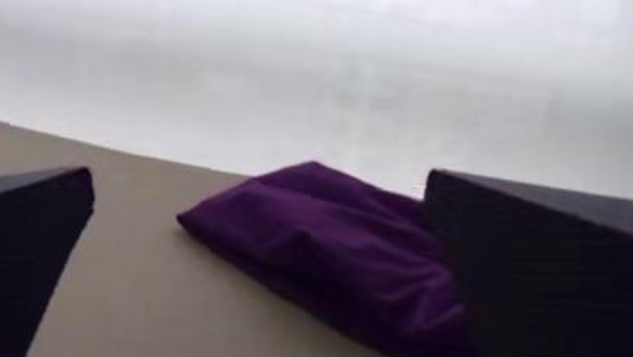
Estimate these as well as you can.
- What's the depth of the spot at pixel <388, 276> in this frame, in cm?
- 34.8 cm from the camera.
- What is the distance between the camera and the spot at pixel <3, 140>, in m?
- Its depth is about 0.521 m.
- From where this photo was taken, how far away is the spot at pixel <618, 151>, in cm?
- The camera is 70.0 cm from the spot at pixel <618, 151>.
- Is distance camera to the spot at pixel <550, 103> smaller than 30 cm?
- no
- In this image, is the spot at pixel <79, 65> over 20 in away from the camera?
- yes
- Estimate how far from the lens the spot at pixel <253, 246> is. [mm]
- Approximately 400 mm.
